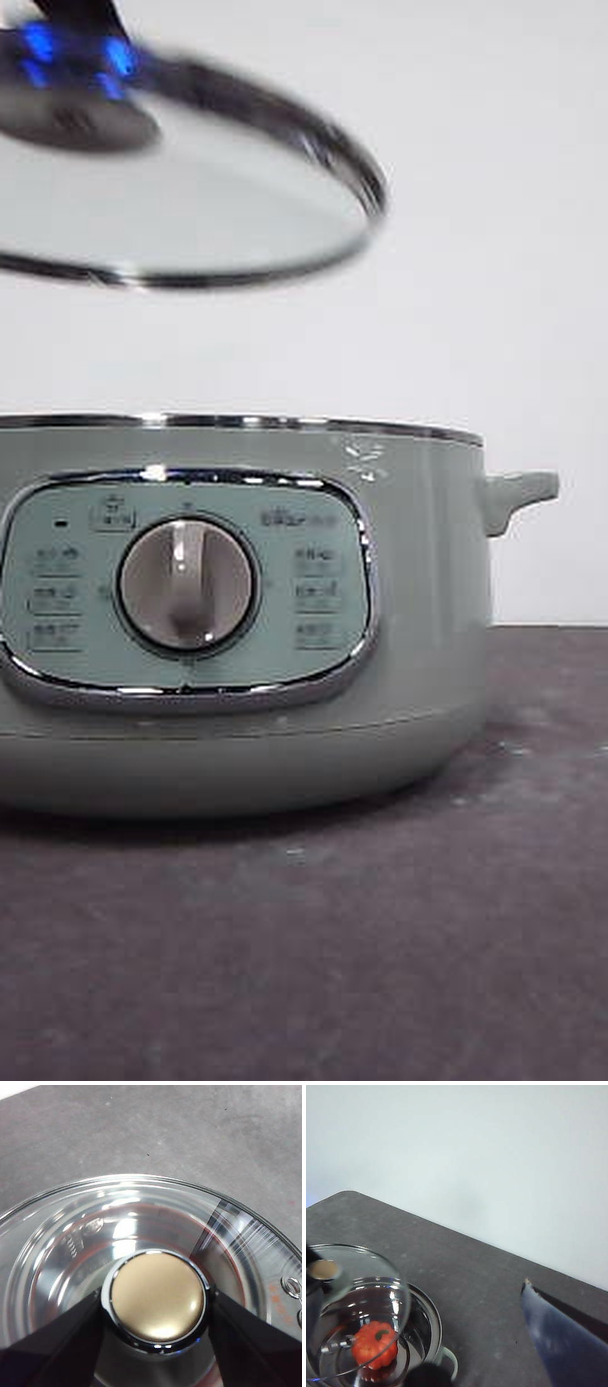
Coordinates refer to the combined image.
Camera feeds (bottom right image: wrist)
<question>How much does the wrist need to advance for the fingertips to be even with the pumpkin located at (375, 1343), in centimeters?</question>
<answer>~27.1 cm</answer>
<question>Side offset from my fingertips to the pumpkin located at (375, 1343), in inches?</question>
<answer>left: 3.2 in</answer>
